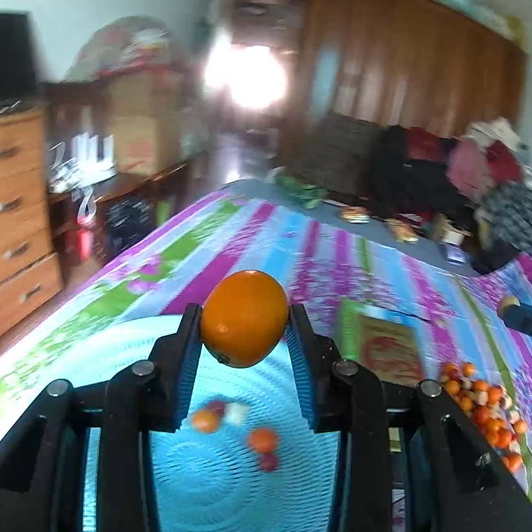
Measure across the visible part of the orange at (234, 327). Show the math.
Actual span: about 3.7 cm
Edges: (210, 352), (278, 283)
Apparent span = sqrt((278 - 210)^2 + (352 - 283)^2) = 97 px
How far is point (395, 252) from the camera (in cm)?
101.2
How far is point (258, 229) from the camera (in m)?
0.926
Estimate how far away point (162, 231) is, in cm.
78.3
